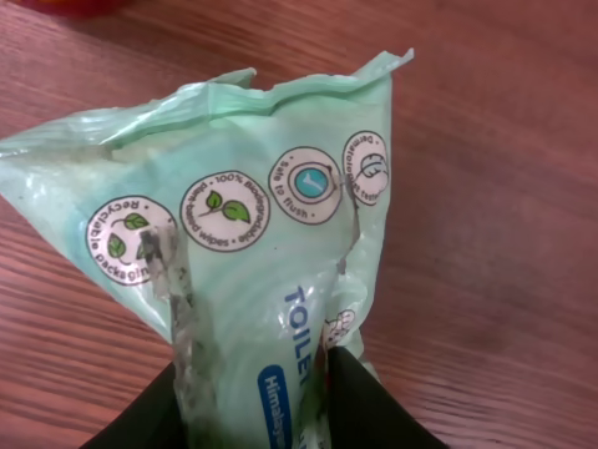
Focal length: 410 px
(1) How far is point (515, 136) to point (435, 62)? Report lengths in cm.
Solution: approx. 6.2 cm
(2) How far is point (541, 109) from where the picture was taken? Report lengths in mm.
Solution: approx. 228 mm
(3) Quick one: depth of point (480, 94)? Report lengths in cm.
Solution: approx. 22.1 cm
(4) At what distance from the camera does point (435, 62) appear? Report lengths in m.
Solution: approx. 0.213 m
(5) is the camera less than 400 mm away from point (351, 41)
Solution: yes
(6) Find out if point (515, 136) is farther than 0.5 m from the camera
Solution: no
